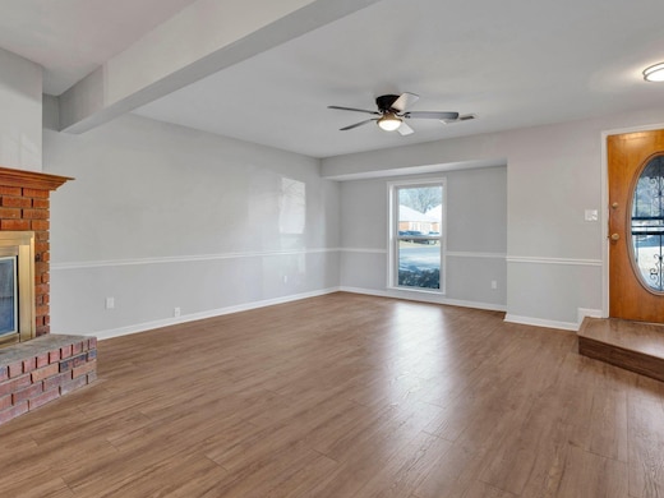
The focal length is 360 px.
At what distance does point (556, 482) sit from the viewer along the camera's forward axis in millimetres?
1696

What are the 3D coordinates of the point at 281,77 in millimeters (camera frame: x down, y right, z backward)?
(-1494, -428, -3179)

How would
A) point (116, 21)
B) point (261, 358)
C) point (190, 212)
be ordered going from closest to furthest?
point (116, 21) → point (261, 358) → point (190, 212)

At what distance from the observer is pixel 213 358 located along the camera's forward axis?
11.6 feet

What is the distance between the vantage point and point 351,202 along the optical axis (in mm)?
7238

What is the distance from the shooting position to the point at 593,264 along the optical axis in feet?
13.3

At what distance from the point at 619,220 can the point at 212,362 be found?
4.58 metres

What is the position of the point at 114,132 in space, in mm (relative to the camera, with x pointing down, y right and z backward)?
(-1307, -2411, -4229)

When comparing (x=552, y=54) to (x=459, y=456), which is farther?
(x=552, y=54)

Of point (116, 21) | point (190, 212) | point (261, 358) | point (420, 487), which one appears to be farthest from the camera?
point (190, 212)

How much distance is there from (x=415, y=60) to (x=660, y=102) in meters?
2.86

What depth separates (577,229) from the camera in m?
4.16

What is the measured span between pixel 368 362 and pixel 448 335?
4.30ft

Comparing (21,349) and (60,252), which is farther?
(60,252)

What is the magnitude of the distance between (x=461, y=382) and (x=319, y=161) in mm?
4989

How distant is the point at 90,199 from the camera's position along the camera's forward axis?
4092 millimetres

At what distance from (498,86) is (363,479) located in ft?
10.9

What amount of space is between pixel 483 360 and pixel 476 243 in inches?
107

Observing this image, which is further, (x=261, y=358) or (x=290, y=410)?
(x=261, y=358)

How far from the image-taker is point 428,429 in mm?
2188

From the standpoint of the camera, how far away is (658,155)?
369 centimetres

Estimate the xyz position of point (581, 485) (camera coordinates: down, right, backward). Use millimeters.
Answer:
(1117, 1180, -1658)

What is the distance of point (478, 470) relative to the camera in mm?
1797
